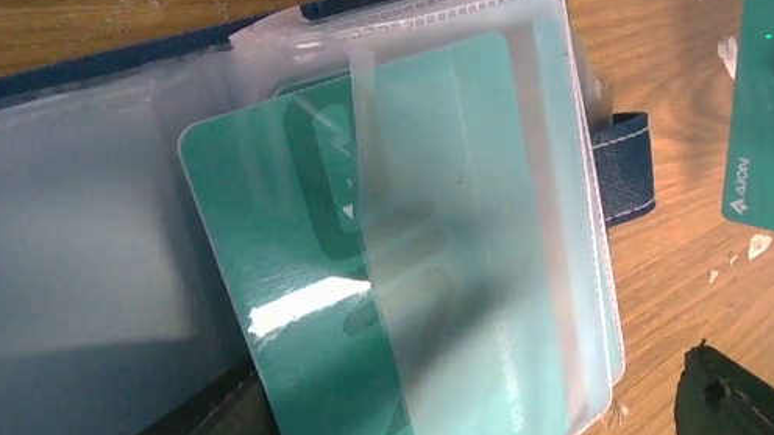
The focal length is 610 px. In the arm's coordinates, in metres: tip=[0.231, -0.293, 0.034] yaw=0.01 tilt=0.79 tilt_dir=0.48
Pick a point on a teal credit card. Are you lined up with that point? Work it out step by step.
Teal credit card: pixel (406, 335)
Where the gripper would land if it went straight down: (445, 370)
Gap right in the picture ~ -0.008 m
Gap up in the picture ~ 0.008 m
Picture right, in the arm's axes = (cos(yaw), sin(yaw)) = (cos(0.01), sin(0.01)) = (1.000, 0.010)
Picture up, in the arm's axes = (-sin(yaw), cos(yaw)) = (-0.010, 1.000)
Move = gap right * picture right + gap up * picture up = -0.008 * (1.000, 0.010) + 0.008 * (-0.010, 1.000) = (-0.008, 0.008) m
Goal = tip + move = (0.231, -0.293) + (-0.008, 0.008) = (0.223, -0.285) m
Distance to move = sqrt((-0.008)**2 + 0.008**2) = 0.011 m
Lined up (within 0.02 m)? 0.011 < 0.02, so yes
